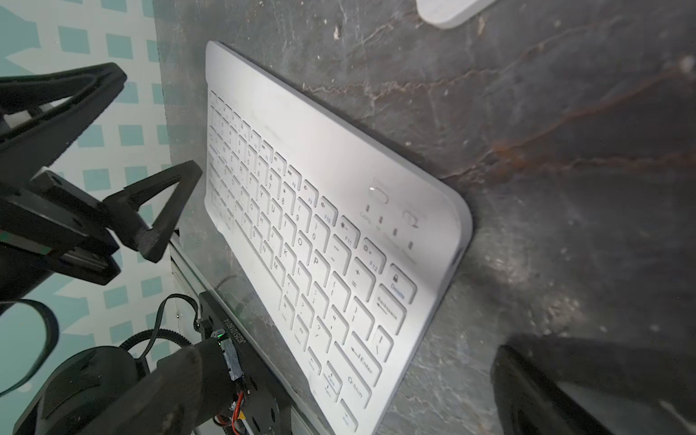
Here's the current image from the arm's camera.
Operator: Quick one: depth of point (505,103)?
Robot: 3.4 inches
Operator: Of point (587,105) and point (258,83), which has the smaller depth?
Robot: Point (587,105)
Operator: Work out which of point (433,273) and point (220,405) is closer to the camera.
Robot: Point (433,273)
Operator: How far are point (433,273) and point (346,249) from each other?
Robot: 1.8 inches
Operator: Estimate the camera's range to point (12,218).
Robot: 5.8 inches
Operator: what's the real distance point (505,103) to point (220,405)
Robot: 11.9 inches
